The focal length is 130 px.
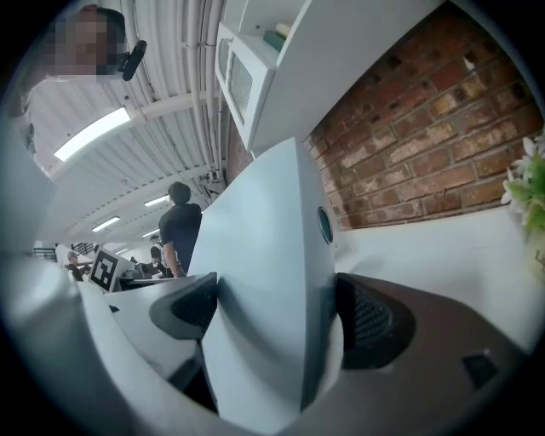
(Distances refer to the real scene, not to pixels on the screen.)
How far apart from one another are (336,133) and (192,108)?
2.26 m

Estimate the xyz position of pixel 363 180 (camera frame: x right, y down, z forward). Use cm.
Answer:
(34.0, -12.4, 42.0)

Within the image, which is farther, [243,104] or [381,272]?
[243,104]

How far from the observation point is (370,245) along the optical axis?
1.144 ft

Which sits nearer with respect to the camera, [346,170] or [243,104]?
[243,104]

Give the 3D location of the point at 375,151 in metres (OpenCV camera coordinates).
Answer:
(0.341, -0.210, 0.337)

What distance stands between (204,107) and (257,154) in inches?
73.13

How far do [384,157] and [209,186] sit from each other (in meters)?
4.28

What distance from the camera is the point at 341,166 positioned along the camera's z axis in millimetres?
483

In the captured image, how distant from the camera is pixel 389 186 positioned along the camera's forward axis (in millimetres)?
337

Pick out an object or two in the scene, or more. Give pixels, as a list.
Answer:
- slab (263, 263)

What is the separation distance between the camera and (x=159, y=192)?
9.930ft

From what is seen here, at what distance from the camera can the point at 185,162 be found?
268.4cm

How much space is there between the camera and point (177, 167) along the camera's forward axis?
2675mm

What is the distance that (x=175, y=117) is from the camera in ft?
4.85

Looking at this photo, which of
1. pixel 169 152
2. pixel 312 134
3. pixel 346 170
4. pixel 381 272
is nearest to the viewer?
pixel 381 272

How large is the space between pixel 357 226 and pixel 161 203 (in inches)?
189.83

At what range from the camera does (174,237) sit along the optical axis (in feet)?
3.17
